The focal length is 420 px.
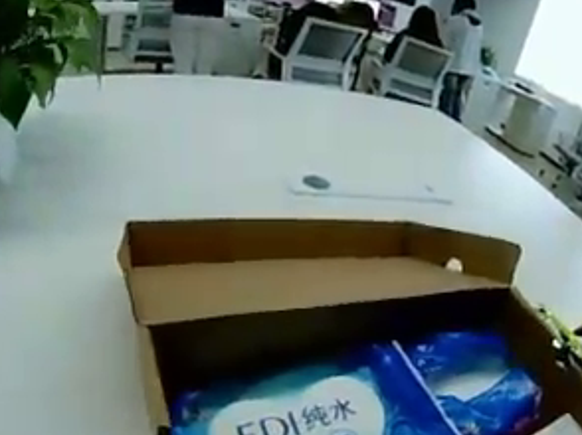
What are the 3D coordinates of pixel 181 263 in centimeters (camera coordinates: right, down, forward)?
(-9.6, 3.9, 35.7)

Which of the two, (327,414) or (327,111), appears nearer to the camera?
(327,414)

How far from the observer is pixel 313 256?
16.23 inches

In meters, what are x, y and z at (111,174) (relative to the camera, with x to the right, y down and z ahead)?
(-0.231, -0.063, 0.512)

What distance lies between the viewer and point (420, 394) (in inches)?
9.62

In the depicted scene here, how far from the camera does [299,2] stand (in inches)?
123.49

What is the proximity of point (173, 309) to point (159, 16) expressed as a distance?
3005 millimetres

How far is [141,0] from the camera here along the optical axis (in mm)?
2604

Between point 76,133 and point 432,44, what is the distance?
3.108 m

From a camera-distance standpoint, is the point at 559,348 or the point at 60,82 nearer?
the point at 559,348

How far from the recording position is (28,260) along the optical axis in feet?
1.151

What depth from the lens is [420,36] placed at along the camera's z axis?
3056 mm

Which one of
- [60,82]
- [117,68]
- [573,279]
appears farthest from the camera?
[117,68]

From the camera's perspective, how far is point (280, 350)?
0.251 meters

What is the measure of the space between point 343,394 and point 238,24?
3086 millimetres

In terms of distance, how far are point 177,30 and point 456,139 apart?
226.5 centimetres

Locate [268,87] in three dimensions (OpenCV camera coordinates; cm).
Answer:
(-5.4, -32.5, 101.0)

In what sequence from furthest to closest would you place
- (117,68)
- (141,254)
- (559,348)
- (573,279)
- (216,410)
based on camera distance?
1. (117,68)
2. (573,279)
3. (141,254)
4. (559,348)
5. (216,410)

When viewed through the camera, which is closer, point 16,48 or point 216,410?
point 216,410

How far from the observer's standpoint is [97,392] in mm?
253

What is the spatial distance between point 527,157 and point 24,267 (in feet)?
17.093

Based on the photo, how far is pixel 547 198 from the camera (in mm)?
852

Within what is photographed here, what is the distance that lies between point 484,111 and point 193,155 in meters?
4.233
